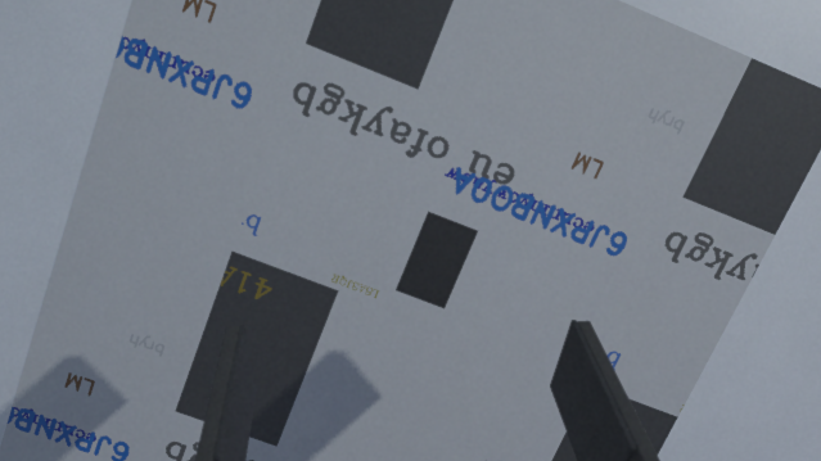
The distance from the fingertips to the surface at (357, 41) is 9.3 cm.
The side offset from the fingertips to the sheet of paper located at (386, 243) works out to 0.2 cm left.
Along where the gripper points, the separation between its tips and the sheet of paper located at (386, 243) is 4.9 cm.
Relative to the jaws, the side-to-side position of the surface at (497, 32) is 3.1 cm right.
